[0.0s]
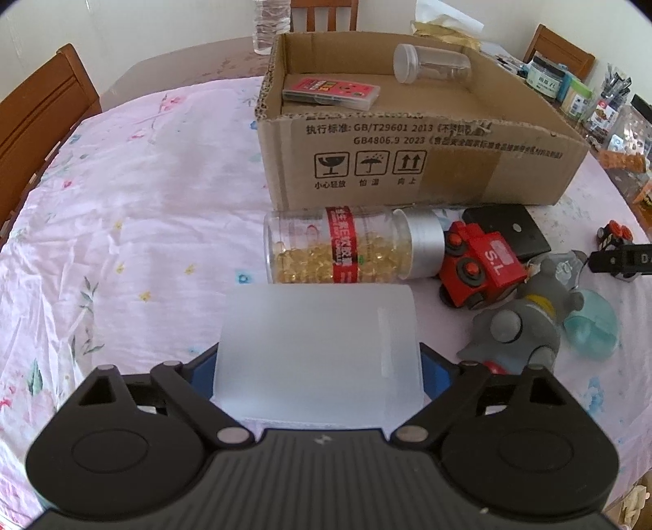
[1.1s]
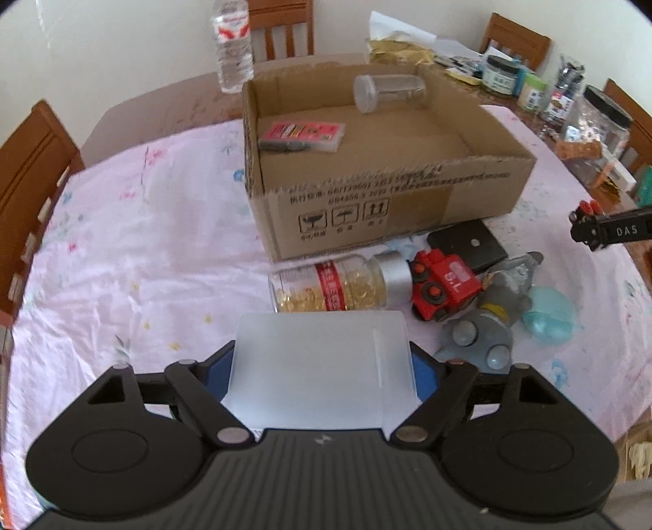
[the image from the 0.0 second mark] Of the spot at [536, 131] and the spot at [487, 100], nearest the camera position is the spot at [536, 131].
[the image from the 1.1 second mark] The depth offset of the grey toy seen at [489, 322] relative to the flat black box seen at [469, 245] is -0.07 meters.
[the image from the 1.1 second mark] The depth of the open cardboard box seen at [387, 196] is 0.21 meters.
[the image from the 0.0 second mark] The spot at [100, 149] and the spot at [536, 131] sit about 0.42 meters from each other.
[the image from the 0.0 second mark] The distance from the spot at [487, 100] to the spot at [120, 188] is 0.41 meters.
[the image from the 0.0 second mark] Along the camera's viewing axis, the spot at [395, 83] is 0.31 meters out.
